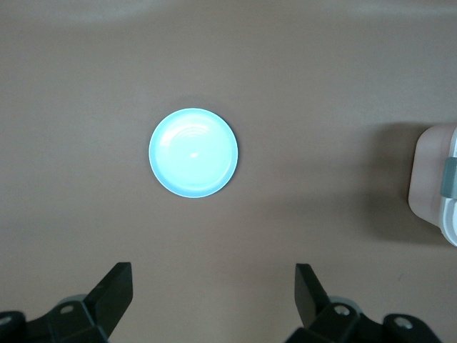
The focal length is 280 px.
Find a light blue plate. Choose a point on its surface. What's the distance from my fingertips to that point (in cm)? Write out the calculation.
Where the fingertips would meet: at (213, 279), depth ~ 16.4 cm
Light blue plate: at (193, 146), depth ~ 58.4 cm
Ahead = object depth - fingertip depth = 58.4 - 16.4 = 42.0 cm
Right of the fingertips ~ -6.9 cm
Down from the fingertips ~ -12.2 cm
Distance = sqrt(ahead**2 + right**2 + down**2) = sqrt(42.0**2 + (-6.9)**2 + (-12.2)**2) = 44.3 cm
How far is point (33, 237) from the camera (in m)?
0.62
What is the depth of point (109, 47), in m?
0.57
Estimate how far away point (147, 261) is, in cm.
61.8
